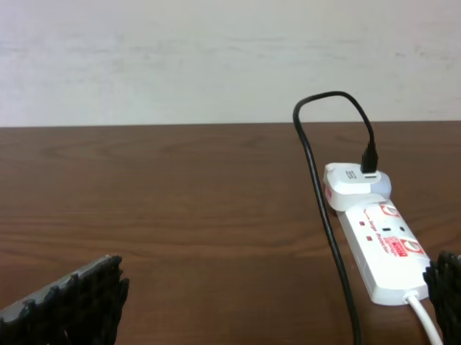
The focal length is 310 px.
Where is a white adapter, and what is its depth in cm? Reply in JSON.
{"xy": [392, 259], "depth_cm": 28.3}
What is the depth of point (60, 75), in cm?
54.4
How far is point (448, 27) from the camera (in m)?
0.545
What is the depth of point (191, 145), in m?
0.536
